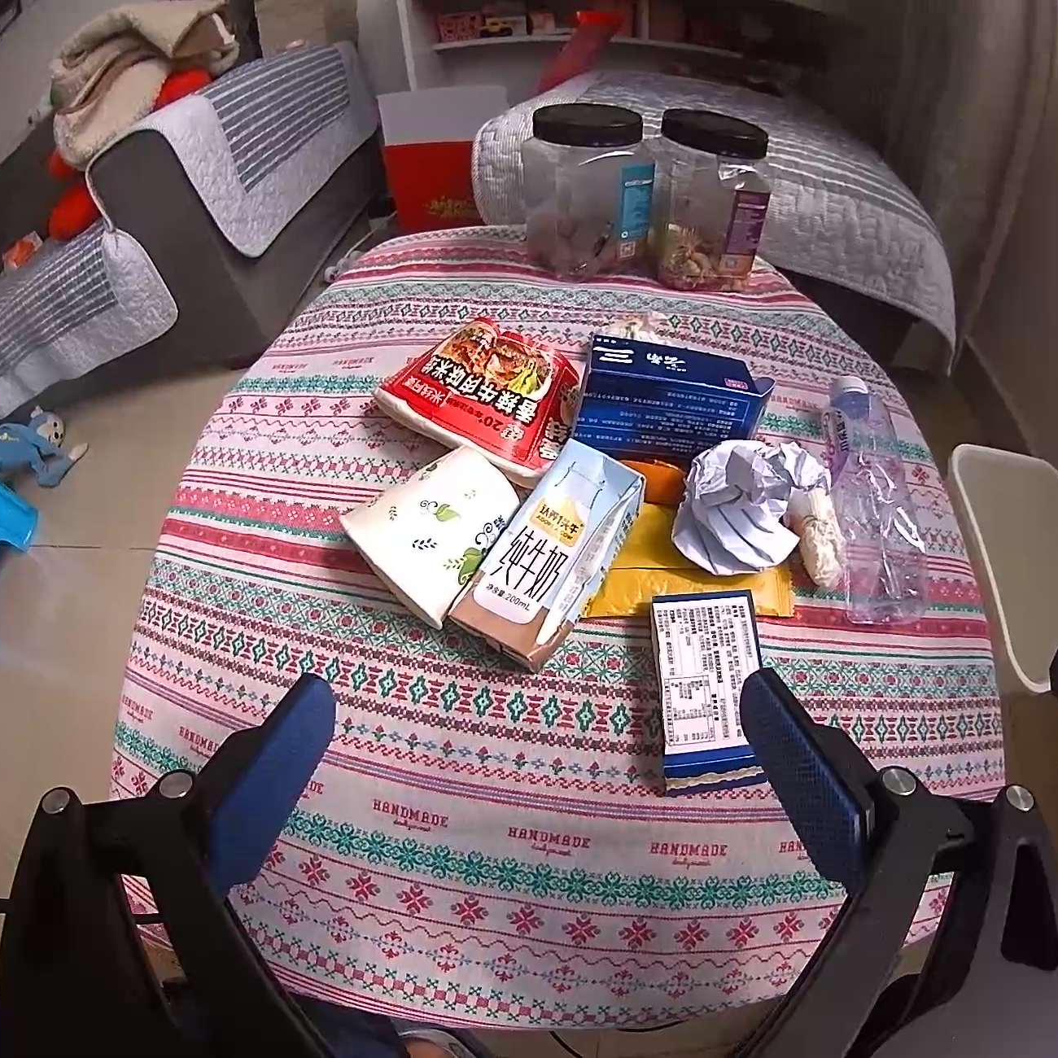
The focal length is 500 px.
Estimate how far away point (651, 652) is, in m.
0.261
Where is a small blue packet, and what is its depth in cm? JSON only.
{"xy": [707, 680], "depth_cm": 23.3}
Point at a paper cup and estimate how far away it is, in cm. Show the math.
Pixel: (430, 526)
Edges: (381, 579), (505, 476)
Apparent size = sqrt((505 - 381)**2 + (579 - 476)**2) = 161 px
Physical size ~ 8.4 cm
Depth = focal length * physical size / apparent size = 500 * 8.4 / 161 = 26.1 cm
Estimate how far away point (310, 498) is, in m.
0.319
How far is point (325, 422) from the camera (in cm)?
35.2
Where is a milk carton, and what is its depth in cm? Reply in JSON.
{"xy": [544, 554], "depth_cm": 25.9}
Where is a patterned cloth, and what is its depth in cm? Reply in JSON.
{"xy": [516, 831], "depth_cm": 21.7}
